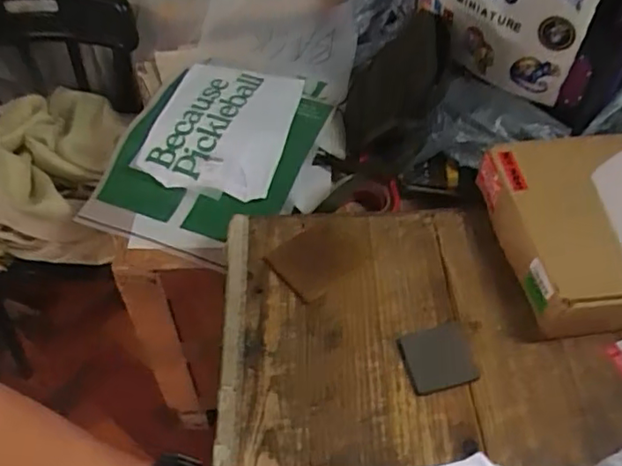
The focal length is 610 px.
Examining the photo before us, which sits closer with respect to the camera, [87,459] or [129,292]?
[87,459]

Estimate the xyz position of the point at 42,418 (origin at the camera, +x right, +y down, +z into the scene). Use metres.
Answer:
(-0.182, 0.126, 0.409)

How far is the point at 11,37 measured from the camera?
1.15 metres

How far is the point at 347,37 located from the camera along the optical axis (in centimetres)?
114.9

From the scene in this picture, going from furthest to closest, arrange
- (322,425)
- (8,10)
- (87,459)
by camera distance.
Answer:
1. (8,10)
2. (322,425)
3. (87,459)

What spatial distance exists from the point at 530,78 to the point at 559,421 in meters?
0.52

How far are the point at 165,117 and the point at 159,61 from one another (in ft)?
0.72

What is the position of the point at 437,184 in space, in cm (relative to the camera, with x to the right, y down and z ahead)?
(20.2, -7.8, 97.7)

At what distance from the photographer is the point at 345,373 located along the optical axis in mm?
721

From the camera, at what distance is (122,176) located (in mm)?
1004

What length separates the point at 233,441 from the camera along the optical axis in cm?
67.0

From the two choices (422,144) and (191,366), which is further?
(191,366)

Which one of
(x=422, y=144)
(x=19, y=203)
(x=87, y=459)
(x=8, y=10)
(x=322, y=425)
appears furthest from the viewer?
(x=8, y=10)

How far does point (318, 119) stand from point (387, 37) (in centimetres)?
20.7

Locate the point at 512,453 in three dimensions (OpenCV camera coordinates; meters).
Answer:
(0.214, 0.234, 0.649)

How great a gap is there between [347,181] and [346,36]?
0.34 metres

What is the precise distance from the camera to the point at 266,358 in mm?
732

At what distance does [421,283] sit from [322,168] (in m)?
0.32

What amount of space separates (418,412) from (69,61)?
1.04 metres

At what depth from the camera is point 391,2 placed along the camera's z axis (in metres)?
1.06

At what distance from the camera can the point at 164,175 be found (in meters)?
1.00

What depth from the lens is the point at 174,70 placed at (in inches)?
47.39

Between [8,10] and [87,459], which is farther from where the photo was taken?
[8,10]
